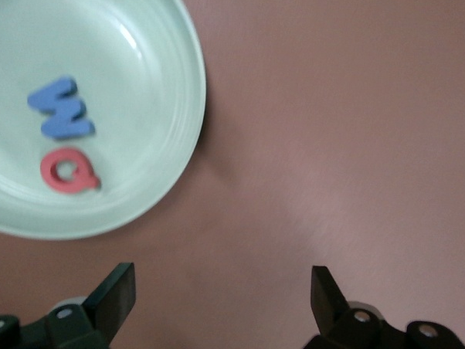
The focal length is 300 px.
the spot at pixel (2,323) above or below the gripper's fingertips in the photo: Below.
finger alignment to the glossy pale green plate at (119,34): Left: 2.8 inches; up: 5.8 inches.
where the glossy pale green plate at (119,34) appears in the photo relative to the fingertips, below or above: Above.
